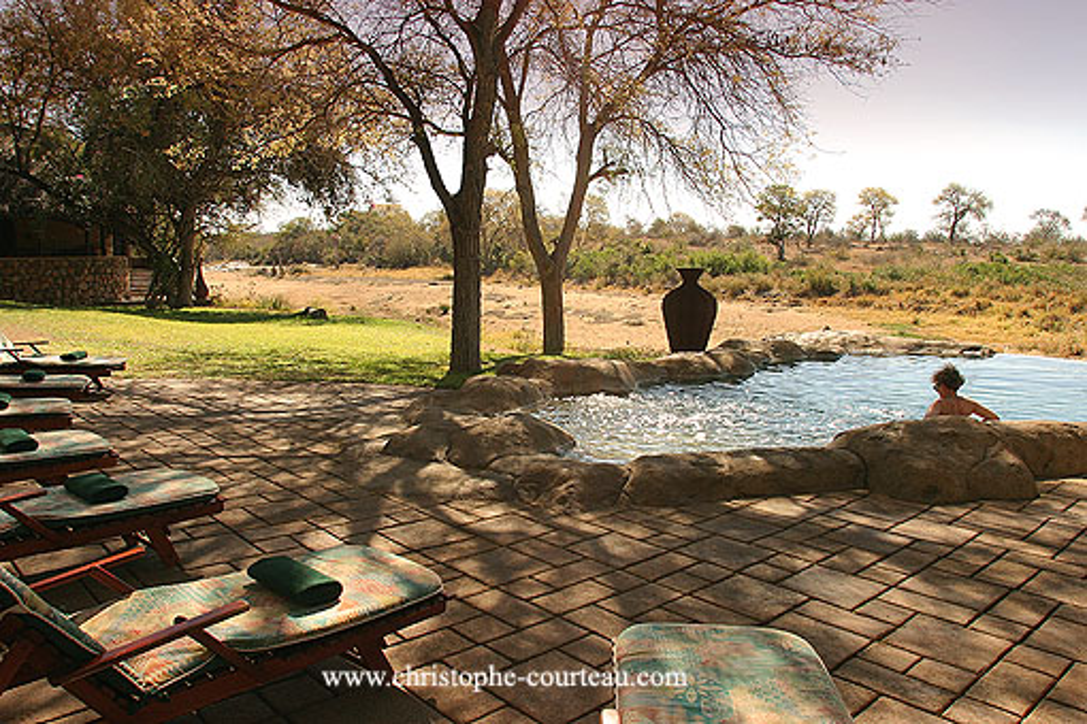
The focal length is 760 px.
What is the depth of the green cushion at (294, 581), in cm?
248.4
